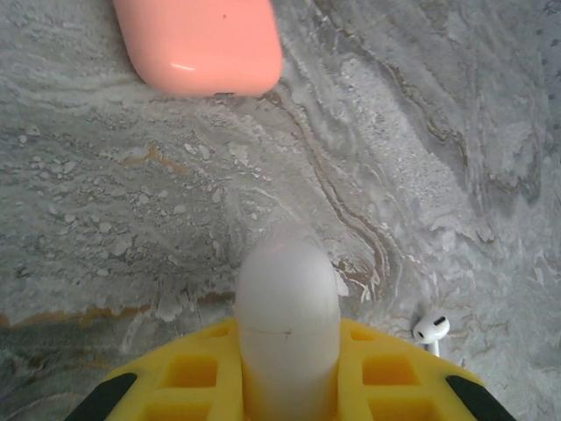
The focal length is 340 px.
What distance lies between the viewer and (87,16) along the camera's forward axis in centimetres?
10.6

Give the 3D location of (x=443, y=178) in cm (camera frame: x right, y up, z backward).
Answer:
(12.6, 2.4, -26.0)

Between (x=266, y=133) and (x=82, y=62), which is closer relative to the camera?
(x=82, y=62)

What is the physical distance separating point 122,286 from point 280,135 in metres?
0.090

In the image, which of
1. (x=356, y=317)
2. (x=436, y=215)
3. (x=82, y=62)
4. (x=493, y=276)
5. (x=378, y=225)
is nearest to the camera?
(x=82, y=62)

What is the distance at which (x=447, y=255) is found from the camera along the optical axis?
250 millimetres

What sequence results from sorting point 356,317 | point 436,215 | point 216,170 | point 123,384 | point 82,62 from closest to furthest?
1. point 123,384
2. point 82,62
3. point 216,170
4. point 356,317
5. point 436,215

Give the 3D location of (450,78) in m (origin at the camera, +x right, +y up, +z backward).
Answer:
(0.149, 0.114, -0.294)

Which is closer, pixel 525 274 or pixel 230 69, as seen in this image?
pixel 230 69

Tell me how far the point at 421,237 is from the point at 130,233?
0.185 m

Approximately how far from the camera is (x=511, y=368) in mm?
308

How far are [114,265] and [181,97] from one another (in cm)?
6.3

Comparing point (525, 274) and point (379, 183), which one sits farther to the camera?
point (525, 274)

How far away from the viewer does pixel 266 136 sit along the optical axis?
14.9 centimetres

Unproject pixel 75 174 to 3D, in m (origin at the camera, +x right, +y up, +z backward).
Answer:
(-0.059, 0.010, -0.099)

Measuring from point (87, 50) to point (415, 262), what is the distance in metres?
0.202

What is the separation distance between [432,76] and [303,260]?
261 millimetres

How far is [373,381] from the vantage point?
0.231ft

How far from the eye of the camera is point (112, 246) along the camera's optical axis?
10.4 centimetres

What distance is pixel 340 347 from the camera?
72 millimetres

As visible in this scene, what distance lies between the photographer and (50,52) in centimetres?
9.9

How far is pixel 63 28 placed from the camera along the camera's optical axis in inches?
4.01
